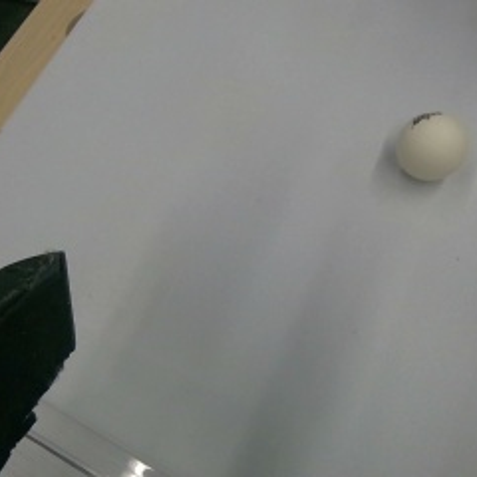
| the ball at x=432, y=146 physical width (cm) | 3.7 |
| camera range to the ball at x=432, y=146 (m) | 0.241 |
